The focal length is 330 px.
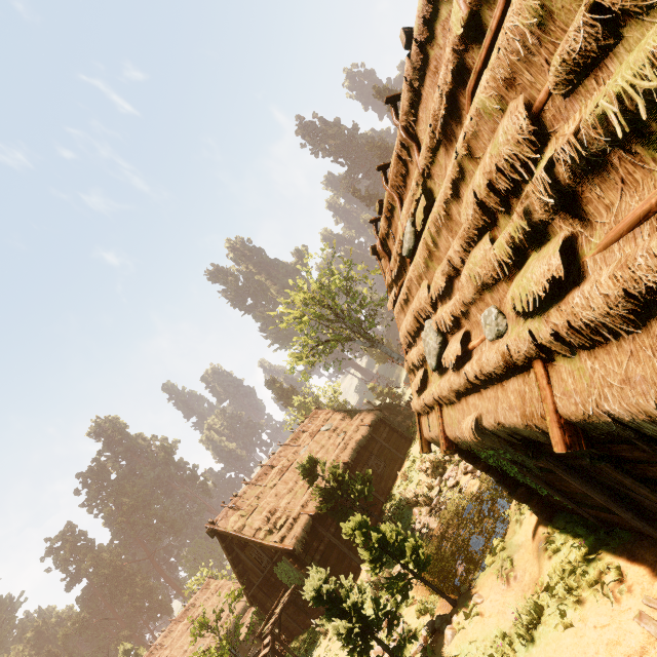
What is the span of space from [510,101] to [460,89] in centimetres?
136

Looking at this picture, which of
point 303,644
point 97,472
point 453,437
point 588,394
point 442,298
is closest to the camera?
point 588,394

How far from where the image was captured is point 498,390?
468 cm

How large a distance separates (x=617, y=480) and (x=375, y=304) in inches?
1131

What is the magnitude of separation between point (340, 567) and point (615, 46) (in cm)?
2034

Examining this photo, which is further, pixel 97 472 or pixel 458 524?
pixel 97 472

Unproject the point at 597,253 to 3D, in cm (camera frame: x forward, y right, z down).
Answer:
(266, 218, -61)

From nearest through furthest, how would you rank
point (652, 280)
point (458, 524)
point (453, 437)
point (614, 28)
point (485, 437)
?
point (652, 280), point (614, 28), point (485, 437), point (453, 437), point (458, 524)

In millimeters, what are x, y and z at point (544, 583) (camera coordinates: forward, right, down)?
(7164, 4713, 5563)

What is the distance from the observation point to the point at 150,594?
57.3 meters

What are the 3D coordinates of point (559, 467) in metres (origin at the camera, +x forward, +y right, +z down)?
(5.55, 3.91, 2.35)

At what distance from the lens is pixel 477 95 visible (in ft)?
12.3

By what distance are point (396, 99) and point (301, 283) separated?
26945 mm

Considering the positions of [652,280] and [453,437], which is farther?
[453,437]

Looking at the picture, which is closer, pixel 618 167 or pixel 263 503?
pixel 618 167

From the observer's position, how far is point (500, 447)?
564cm

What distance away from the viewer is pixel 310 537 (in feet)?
57.1

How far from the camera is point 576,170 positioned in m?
2.69

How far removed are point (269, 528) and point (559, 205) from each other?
1980 centimetres

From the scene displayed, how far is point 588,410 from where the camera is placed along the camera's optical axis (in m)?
3.00

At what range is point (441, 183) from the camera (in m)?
5.52

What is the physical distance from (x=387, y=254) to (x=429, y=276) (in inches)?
123

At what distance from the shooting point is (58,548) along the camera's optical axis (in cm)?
5994
